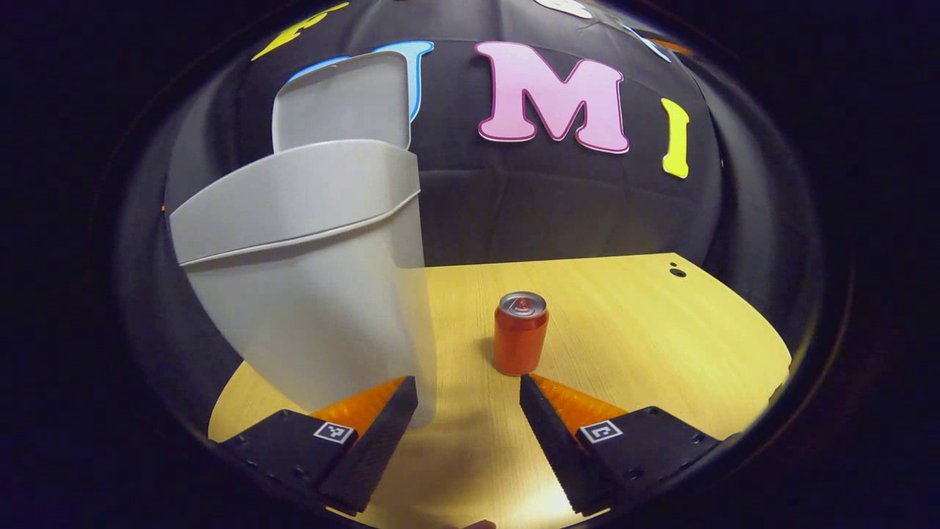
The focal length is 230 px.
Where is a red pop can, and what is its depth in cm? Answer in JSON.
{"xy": [520, 334], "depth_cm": 24.6}
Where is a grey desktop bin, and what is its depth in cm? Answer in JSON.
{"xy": [308, 294], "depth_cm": 10.6}
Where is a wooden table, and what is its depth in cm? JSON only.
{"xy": [646, 330], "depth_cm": 32.8}
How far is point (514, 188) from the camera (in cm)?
46.7
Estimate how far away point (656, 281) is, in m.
0.47
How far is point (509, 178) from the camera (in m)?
0.45
